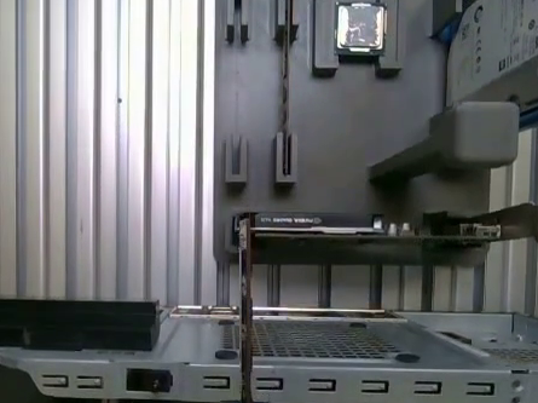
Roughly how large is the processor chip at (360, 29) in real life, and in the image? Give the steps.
True size ≈ 3.5 cm
Edge pixels: (360, 3), (360, 53)
Apparent size = 53 − 3 = 50 px
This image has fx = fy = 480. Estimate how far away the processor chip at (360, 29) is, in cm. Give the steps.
Depth = focal length × true size ÷ apparent size = 480 × 3.5 ÷ 50 = 33.6 cm
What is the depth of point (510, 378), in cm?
19.7
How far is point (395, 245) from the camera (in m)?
0.361
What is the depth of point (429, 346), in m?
0.243
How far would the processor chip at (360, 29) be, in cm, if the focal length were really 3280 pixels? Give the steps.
Depth = focal length × true size ÷ apparent size = 3280 × 3.5 ÷ 50 = 229.6 cm
